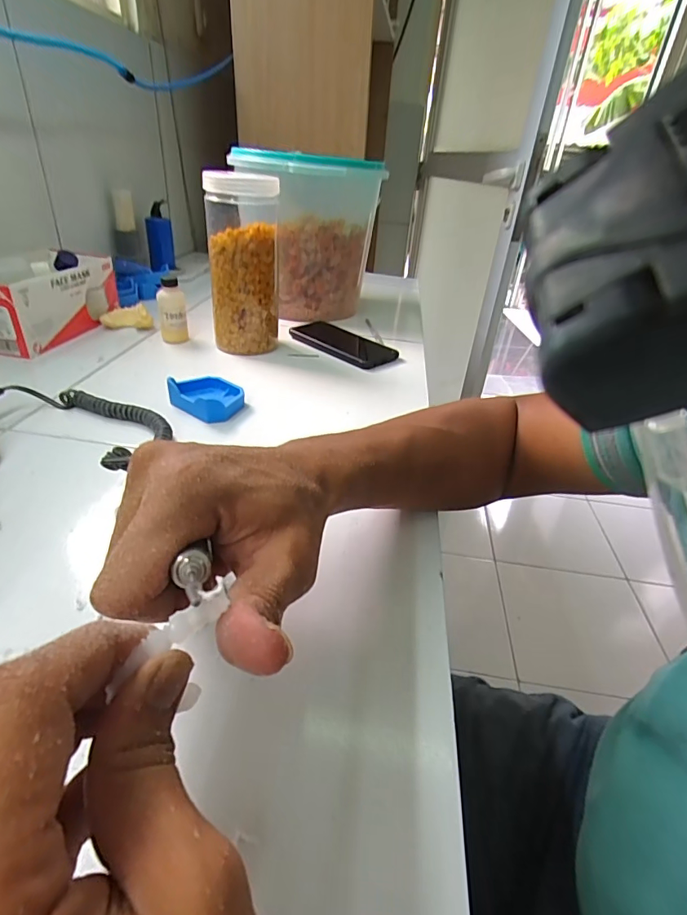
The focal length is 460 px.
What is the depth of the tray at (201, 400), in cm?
49.6
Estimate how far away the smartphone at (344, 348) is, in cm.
69.0
